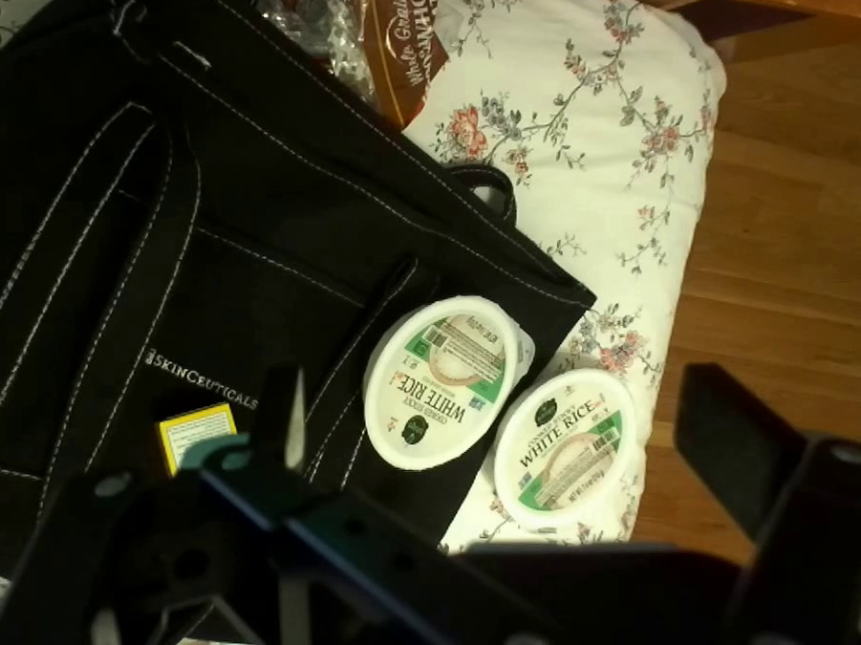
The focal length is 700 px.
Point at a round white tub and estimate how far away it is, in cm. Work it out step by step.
Location: (441, 387)
Opposite edges: (388, 462), (486, 299)
Apparent size = sqrt((486 - 388)**2 + (462 - 299)**2) = 190 px
Physical size ~ 13.5 cm
Depth = focal length * physical size / apparent size = 700 * 13.5 / 190 = 49.7 cm
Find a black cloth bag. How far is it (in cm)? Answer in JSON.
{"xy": [269, 310], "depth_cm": 48.1}
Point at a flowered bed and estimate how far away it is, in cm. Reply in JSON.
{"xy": [589, 139], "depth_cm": 52.9}
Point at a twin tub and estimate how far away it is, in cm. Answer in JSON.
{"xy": [564, 449], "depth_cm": 55.4}
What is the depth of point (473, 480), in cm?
53.5
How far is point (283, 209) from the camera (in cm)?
46.6
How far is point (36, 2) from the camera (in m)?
0.431
